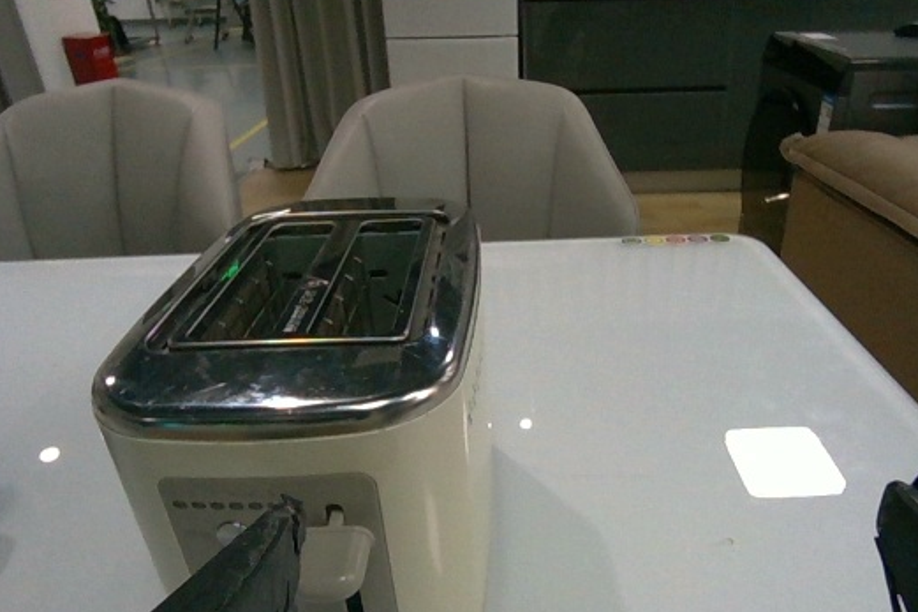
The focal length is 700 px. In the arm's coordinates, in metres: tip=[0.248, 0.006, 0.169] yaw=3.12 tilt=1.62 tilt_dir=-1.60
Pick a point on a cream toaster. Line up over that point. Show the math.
Cream toaster: at (300, 448)
Spot straight below the gripper: below the image
Gap right in the image ~ -0.085 m
Gap up in the image ~ 0.130 m
Image right, in the arm's axes = (cos(yaw), sin(yaw)) = (cos(3.12), sin(3.12)) = (-1.000, 0.022)
Image up, in the arm's axes = (-sin(yaw), cos(yaw)) = (-0.022, -1.000)
Move = gap right * image right + gap up * image up = -0.085 * (-1.000, 0.022) + 0.130 * (-0.022, -1.000) = (0.082, -0.132) m
Target = tip + move = (0.248, 0.006) + (0.082, -0.132) = (0.330, -0.126) m
Distance to move = sqrt(0.082**2 + (-0.132)**2) = 0.155 m
Lined up before moving (within 0.02 m)? 0.155 >= 0.02, so no
